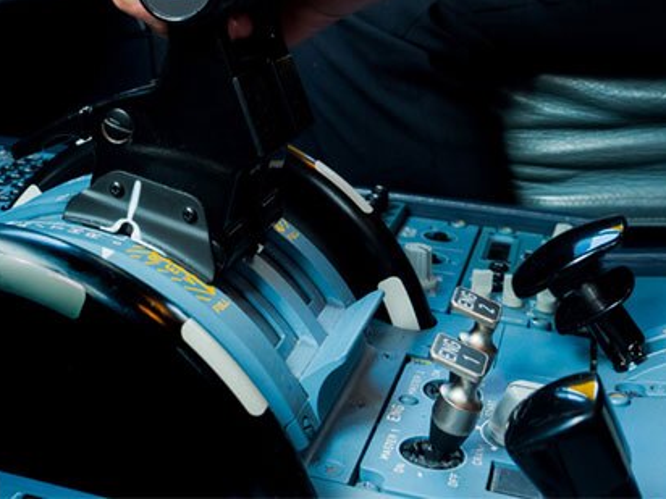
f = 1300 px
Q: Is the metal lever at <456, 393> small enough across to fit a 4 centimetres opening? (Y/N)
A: Y
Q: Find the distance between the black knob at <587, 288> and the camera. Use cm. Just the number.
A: 62.4
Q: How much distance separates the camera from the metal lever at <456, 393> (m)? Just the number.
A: 0.536
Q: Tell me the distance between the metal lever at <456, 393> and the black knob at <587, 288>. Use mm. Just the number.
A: 120
